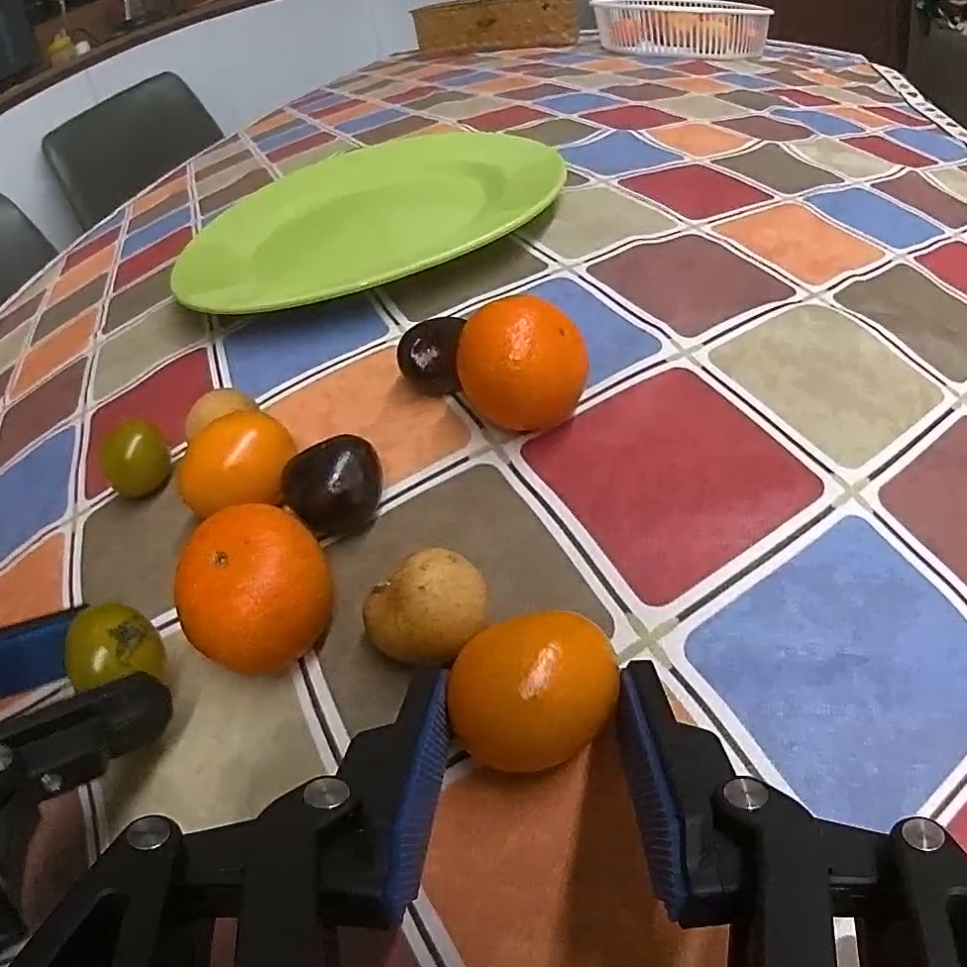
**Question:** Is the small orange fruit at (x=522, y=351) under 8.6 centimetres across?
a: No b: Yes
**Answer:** b

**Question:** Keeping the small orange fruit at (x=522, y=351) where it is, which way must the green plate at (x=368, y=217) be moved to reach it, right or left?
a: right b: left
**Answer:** a

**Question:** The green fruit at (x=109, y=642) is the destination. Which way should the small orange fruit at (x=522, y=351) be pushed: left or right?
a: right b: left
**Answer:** b

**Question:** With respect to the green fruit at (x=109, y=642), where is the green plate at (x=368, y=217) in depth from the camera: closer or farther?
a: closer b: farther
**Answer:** b

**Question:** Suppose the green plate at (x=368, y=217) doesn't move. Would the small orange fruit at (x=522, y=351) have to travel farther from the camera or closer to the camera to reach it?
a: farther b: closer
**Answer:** a

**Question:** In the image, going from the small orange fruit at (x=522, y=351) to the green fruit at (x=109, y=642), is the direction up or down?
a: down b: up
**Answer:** a

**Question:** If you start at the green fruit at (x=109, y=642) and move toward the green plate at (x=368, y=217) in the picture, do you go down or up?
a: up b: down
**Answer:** a

